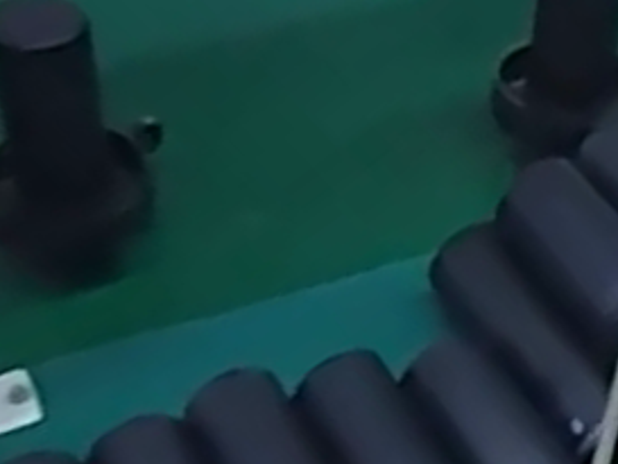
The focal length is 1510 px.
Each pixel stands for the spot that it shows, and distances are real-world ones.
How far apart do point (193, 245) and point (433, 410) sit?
0.200 metres

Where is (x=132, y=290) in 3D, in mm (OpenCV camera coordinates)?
(-102, 35, 901)

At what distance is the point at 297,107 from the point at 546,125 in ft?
0.571

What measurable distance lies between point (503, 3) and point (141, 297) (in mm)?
300

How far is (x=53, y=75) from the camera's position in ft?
2.718

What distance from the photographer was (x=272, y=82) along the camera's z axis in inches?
39.54

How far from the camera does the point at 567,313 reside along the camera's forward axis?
758 millimetres

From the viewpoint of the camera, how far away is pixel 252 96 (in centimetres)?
100.3

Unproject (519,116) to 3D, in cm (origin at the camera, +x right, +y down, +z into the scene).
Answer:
(13.2, -7.2, 94.5)

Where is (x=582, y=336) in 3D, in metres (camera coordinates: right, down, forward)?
(0.136, 0.052, 0.745)

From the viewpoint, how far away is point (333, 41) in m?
1.017

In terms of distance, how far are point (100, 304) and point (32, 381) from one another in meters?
0.077

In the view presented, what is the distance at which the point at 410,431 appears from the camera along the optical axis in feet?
2.511

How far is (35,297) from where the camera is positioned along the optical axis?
2.996ft

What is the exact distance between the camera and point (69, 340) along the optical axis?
891 mm

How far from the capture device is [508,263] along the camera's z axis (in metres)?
0.813
